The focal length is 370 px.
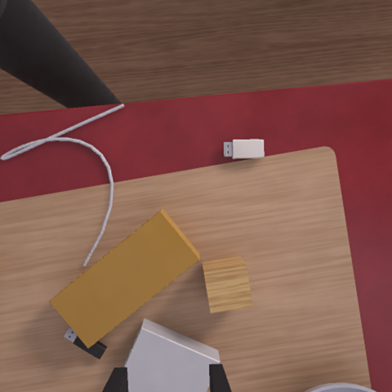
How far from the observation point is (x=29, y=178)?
0.38 m

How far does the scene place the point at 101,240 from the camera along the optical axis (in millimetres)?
379

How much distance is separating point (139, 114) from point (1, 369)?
304 mm

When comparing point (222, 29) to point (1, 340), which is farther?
point (222, 29)

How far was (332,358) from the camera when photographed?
1.279 ft

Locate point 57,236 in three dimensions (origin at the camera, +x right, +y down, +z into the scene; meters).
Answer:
(-0.143, 0.042, 0.377)

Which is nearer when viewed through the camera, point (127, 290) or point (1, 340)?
point (127, 290)

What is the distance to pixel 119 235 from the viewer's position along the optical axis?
14.91 inches

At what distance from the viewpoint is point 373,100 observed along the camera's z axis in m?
0.38

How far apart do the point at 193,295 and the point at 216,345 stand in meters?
0.06

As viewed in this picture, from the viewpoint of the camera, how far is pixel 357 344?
390 millimetres

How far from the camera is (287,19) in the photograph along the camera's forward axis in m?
1.25

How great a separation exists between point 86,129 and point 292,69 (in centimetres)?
105.1

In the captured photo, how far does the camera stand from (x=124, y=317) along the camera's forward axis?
13.84 inches

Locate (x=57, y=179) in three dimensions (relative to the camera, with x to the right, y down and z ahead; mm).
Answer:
(-143, -17, 376)

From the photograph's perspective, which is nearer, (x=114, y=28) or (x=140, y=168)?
(x=140, y=168)

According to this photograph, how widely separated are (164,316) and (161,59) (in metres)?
1.05
